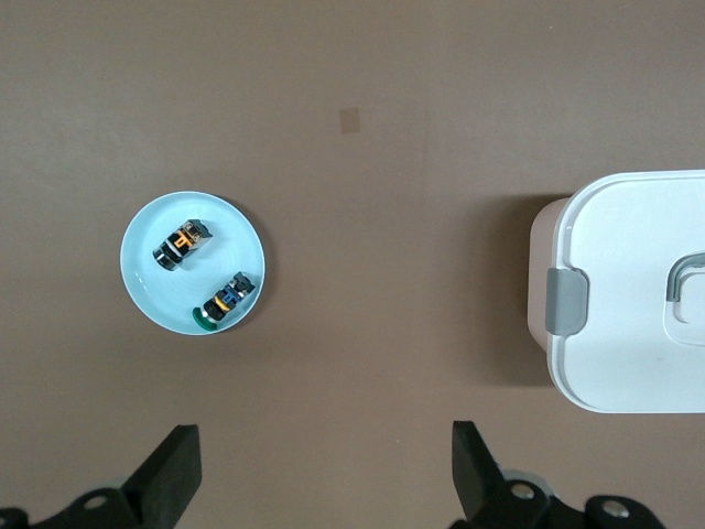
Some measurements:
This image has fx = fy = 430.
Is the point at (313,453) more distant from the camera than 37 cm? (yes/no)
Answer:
yes
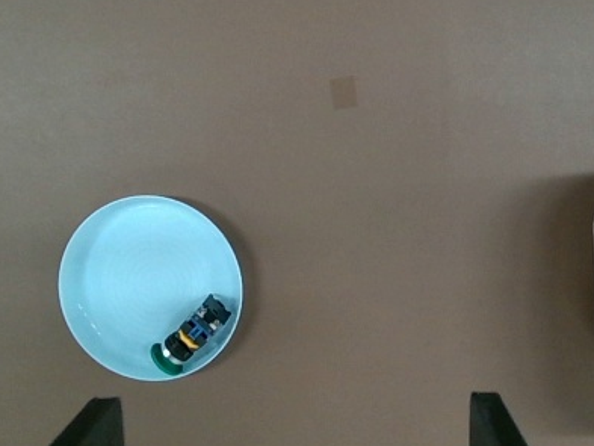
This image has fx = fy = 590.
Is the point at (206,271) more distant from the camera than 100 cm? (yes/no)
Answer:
no
